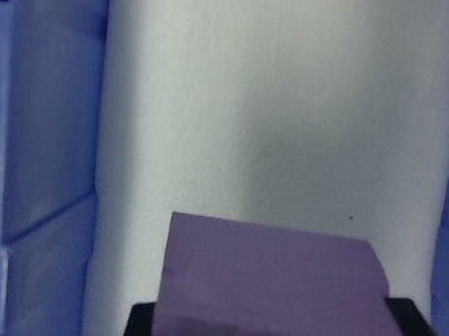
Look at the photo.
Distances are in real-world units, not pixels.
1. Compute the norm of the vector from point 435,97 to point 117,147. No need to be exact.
16 cm
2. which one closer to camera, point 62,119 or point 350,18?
Point 62,119
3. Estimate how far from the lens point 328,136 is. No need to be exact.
29 cm
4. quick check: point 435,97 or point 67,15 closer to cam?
Point 67,15
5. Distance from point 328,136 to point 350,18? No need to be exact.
6 cm
